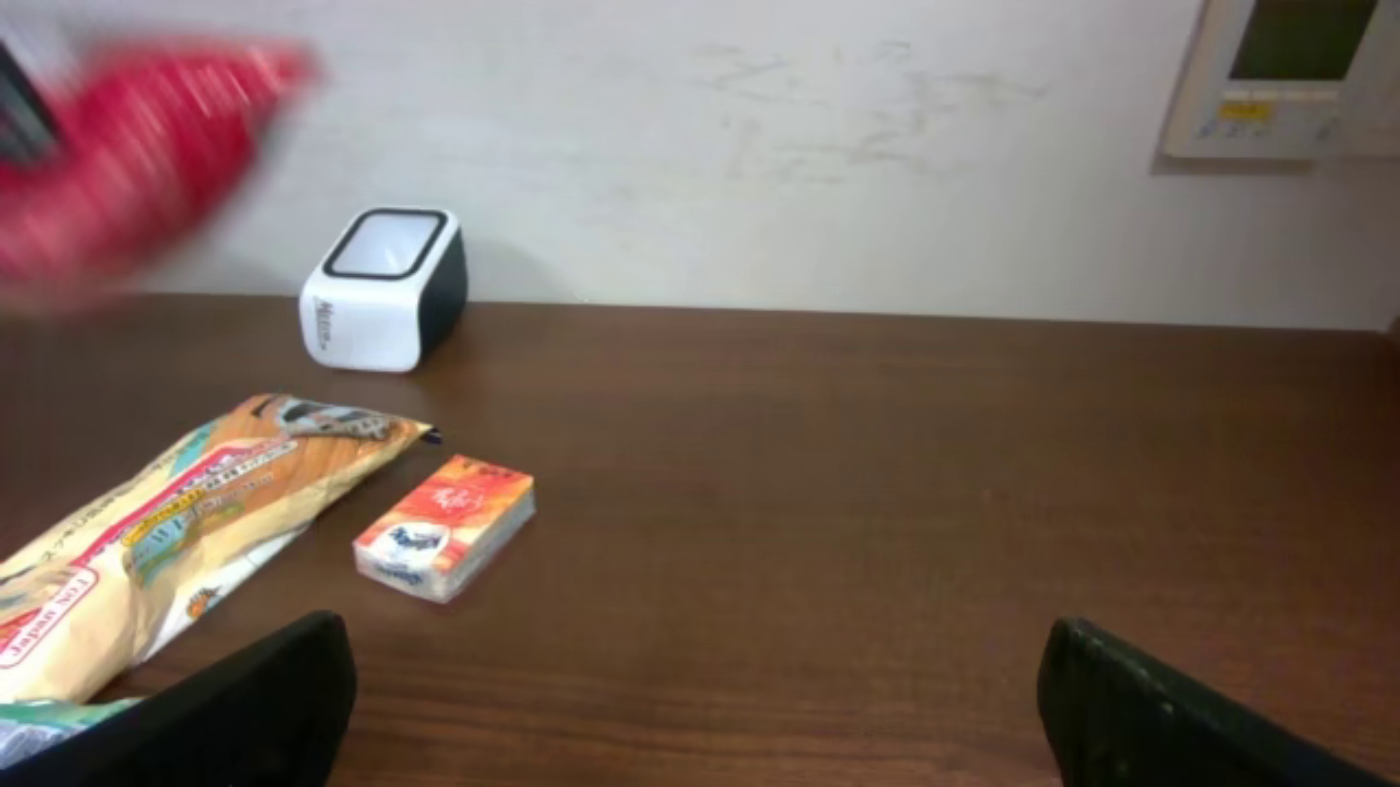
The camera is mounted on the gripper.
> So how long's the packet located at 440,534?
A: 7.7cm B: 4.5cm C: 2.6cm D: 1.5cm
A
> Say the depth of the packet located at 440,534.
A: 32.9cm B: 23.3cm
A
